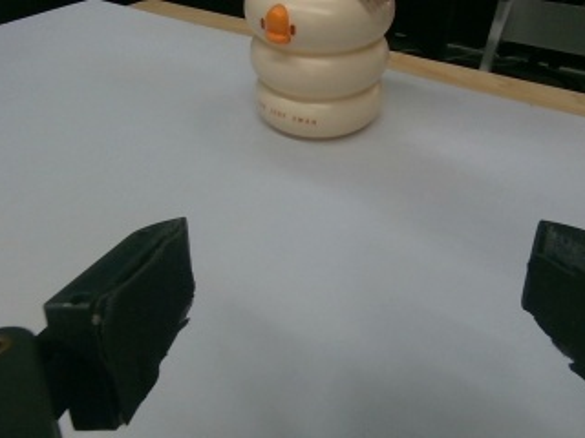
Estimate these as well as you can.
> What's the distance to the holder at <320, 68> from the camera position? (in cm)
Close to 25.7 centimeters.
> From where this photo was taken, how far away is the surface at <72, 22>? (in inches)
20.3 inches, roughly.
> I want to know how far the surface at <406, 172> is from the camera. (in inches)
The surface at <406, 172> sits about 10.6 inches away.
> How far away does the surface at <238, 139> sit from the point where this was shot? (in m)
Roughly 0.305 meters.
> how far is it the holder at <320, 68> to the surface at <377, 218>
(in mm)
Estimated: 104 millimeters.
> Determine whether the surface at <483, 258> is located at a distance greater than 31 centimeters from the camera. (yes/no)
No
